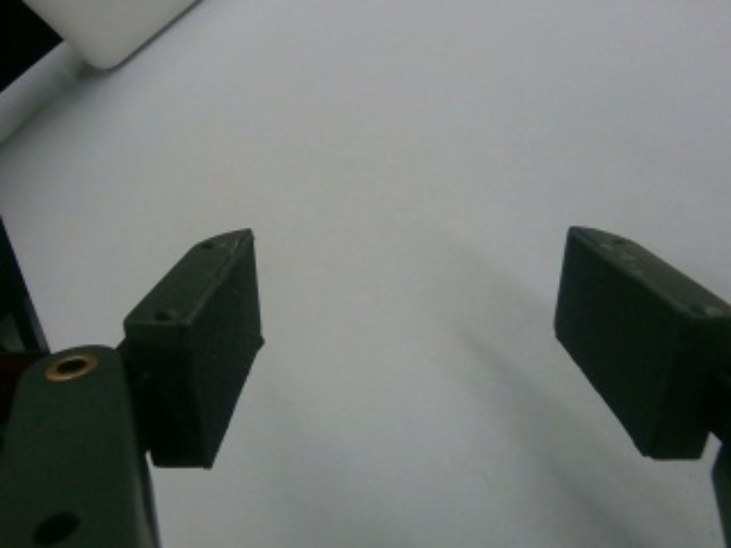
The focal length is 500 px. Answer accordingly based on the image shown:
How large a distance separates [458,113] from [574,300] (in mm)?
143

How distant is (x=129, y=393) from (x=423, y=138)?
0.18m

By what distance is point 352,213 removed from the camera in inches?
8.37

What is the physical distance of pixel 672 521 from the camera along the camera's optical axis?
11.4 cm

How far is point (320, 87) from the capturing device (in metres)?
0.27

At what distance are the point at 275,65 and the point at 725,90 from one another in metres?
0.23

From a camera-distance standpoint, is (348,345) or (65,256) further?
(65,256)

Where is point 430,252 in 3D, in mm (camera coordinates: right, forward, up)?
(24, 186, 8)

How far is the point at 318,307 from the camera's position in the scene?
193 millimetres

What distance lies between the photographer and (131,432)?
0.200 ft

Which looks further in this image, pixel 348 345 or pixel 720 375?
pixel 348 345

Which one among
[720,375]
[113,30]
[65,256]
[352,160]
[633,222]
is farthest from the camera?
[113,30]

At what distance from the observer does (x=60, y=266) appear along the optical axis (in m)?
0.29

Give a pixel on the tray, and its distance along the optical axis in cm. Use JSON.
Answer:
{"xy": [106, 28], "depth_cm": 36.9}

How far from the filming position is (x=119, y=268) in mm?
262

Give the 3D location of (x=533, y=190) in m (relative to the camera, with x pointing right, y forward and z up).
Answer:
(0.062, 0.182, 0.031)

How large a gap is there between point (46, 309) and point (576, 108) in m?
0.28

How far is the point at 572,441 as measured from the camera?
13.2 cm
